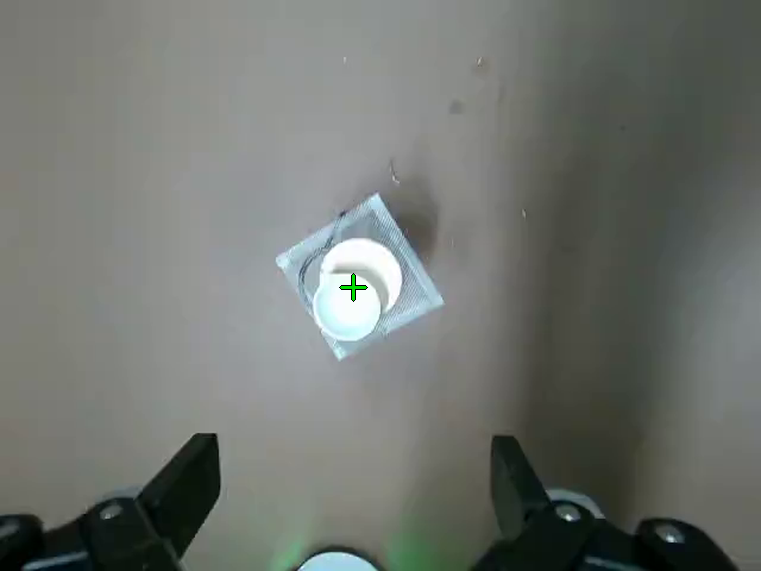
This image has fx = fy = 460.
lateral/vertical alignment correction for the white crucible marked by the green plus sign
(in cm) 2.4 cm to the left, 1.9 cm up
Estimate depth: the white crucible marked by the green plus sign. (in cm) about 44.0 cm
